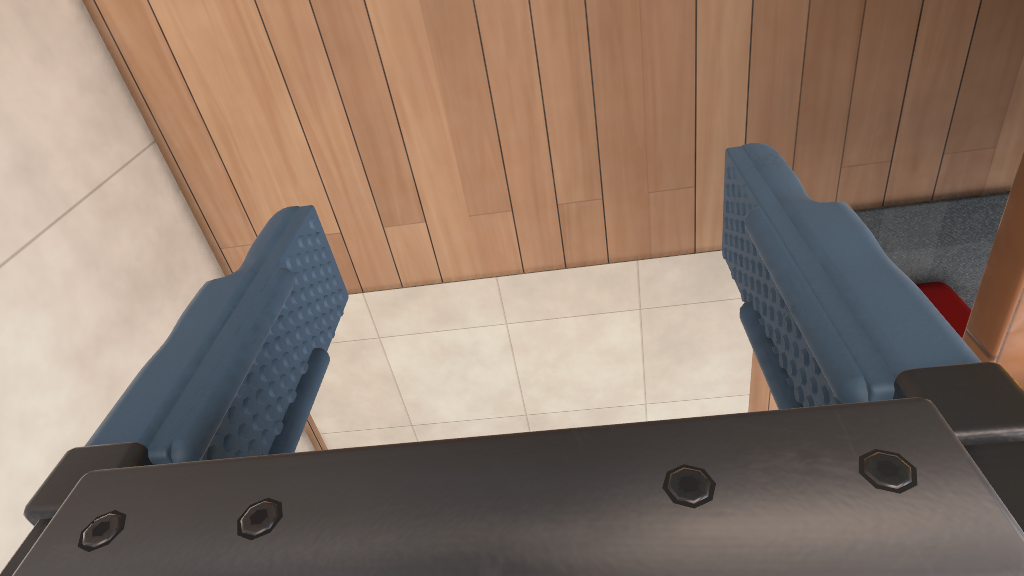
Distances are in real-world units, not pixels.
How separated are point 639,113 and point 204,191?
86.3 cm

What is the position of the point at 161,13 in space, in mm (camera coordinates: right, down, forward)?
(-593, -464, 1068)

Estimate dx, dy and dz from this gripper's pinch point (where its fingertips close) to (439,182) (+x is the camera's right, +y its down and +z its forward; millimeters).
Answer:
(-144, -192, 1084)

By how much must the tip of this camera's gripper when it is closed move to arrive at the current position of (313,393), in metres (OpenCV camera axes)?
(-0.044, 0.037, -0.021)

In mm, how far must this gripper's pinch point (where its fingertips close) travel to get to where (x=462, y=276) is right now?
1218

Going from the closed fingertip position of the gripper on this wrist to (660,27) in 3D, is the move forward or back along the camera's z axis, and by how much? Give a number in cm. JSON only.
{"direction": "forward", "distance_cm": 90.4}

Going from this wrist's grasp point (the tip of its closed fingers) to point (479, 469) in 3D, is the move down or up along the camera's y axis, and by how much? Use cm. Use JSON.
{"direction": "down", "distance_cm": 3.3}

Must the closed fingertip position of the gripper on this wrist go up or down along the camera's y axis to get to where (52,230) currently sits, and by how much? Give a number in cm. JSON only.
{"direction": "up", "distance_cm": 7.2}

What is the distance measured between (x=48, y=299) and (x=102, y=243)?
14.7 centimetres

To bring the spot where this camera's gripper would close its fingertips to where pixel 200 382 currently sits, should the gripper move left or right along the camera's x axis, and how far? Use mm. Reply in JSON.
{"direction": "left", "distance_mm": 52}

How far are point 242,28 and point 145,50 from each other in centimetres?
18.5

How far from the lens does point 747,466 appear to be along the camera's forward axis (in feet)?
0.198

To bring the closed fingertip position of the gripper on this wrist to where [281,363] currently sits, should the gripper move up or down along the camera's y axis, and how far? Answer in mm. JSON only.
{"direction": "down", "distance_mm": 30}

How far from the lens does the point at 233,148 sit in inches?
47.54

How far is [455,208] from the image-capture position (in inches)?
49.97

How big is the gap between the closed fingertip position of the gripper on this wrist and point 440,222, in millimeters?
1152

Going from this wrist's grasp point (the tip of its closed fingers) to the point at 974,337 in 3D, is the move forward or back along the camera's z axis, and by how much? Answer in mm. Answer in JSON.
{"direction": "forward", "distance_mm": 299}

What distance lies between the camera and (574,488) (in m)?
0.062

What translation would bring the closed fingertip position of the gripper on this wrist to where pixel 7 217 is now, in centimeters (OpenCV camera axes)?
(-70.1, -8.3, 72.1)

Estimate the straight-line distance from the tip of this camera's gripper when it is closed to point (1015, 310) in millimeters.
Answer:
464
